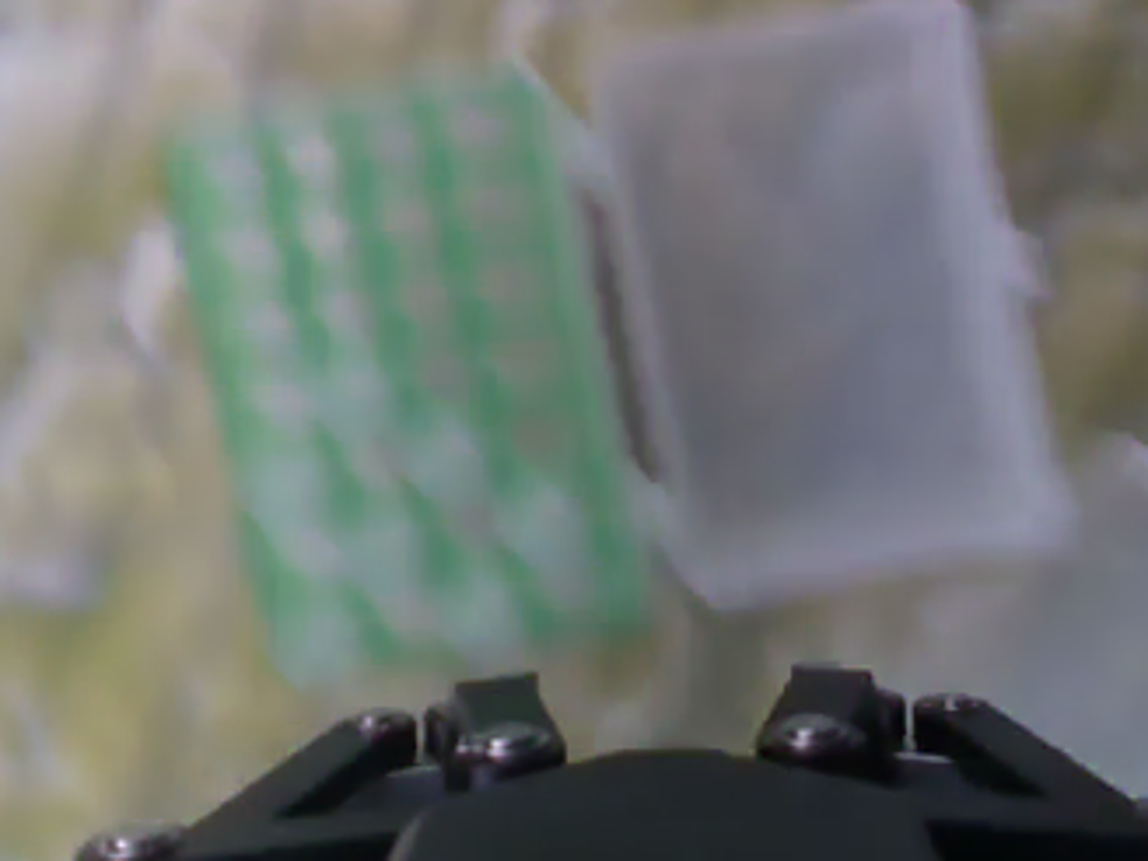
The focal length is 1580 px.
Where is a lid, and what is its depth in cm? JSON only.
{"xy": [824, 271], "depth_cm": 47.7}
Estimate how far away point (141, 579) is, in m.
0.480
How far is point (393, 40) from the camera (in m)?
0.477
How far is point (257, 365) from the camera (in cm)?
34.4
